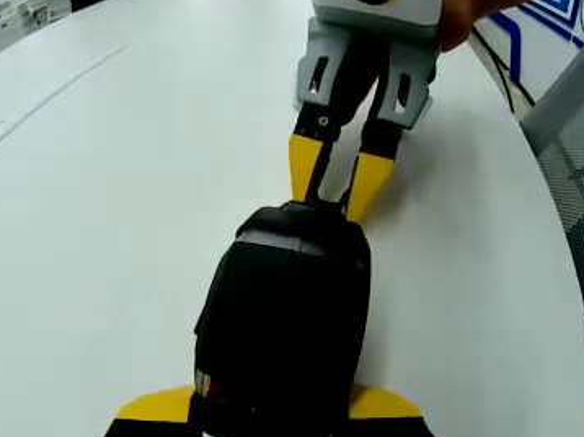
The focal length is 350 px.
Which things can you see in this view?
I can see a rounded black object, yellow-tipped gripper fingers, a second grey gripper with part of a hand, and a white table.

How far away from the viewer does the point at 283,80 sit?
14.1 inches

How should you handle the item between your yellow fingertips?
Hold it with a steady, gentle grip and avoid pulling sharply while the other gripper has hold of its far end.

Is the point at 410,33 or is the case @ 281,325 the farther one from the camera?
the point at 410,33

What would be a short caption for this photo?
Two grippers sharing a black object

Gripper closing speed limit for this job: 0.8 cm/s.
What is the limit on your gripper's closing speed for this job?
The gripper's closing speed is limited to 0.8 cm/s.

